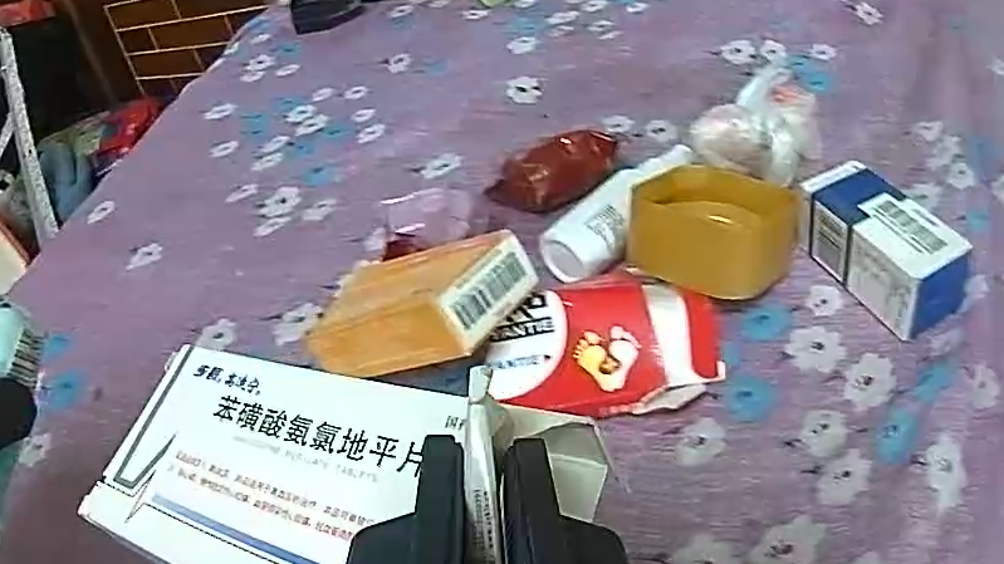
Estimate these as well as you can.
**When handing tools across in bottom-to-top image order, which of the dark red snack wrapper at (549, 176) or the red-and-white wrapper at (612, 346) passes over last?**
the dark red snack wrapper

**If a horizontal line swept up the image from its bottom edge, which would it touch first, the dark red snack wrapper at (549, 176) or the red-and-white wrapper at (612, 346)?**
the red-and-white wrapper

